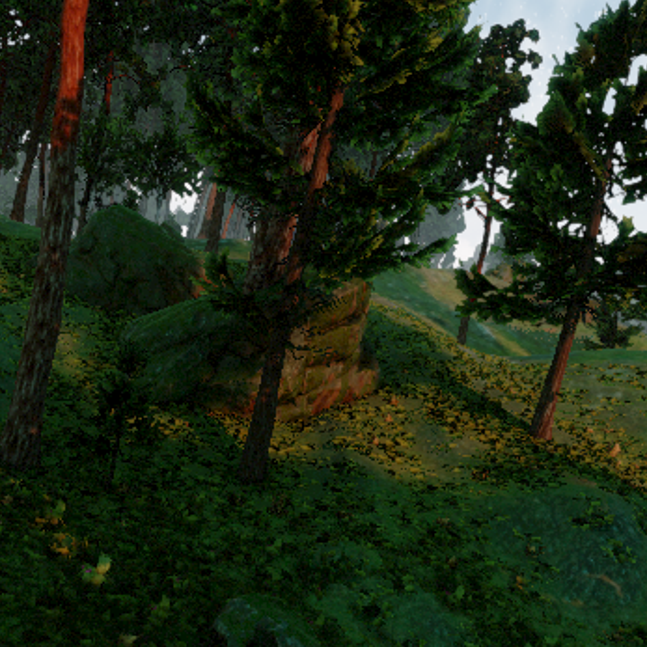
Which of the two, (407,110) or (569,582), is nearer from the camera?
(569,582)

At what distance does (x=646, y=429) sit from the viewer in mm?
29046

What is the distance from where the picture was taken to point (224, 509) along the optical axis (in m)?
14.1

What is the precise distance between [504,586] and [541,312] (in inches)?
486

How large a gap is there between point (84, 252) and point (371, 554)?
21.2 m

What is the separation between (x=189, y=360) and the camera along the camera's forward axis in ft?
68.9

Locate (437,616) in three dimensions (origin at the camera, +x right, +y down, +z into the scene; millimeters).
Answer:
(2371, 6217, 12266)

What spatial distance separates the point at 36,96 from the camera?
60.0m

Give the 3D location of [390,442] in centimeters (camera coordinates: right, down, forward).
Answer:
(229, 433, 2115)

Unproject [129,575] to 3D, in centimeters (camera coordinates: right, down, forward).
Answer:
(-344, 448, 975)

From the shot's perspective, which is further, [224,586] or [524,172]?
[524,172]

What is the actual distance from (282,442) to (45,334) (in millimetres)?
8936

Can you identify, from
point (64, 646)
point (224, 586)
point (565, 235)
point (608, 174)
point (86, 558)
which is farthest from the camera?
point (565, 235)

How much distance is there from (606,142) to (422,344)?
1262 cm

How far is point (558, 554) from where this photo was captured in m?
16.0

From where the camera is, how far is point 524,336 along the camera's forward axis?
67.5m

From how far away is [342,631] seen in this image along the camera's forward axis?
1101cm

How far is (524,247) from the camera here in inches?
1026

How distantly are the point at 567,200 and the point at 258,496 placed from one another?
1742 centimetres

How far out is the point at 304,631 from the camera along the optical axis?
30.1ft

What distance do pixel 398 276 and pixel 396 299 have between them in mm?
9110

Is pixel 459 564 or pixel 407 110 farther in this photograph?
pixel 407 110

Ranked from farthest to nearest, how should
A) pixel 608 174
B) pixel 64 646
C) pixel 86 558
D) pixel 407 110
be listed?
pixel 608 174
pixel 407 110
pixel 86 558
pixel 64 646
